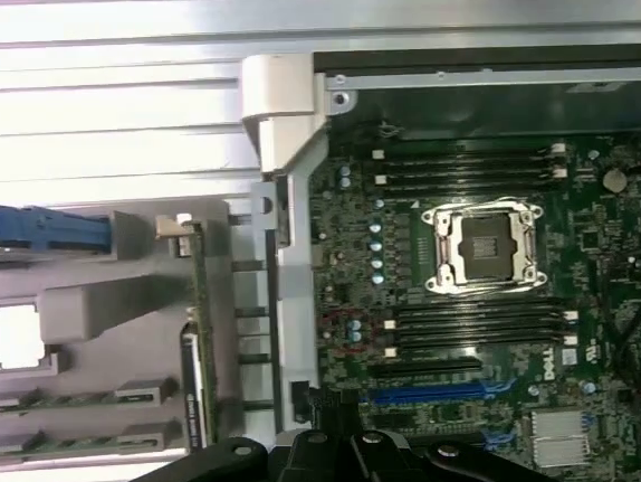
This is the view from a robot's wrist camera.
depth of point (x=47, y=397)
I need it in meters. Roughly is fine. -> 0.36m
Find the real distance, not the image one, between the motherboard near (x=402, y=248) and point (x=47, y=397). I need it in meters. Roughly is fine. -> 0.32m
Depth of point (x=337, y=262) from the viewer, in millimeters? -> 362mm
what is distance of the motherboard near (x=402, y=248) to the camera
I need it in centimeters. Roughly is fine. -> 36cm
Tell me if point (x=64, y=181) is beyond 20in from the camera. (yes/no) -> no
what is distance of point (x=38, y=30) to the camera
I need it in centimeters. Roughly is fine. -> 38cm
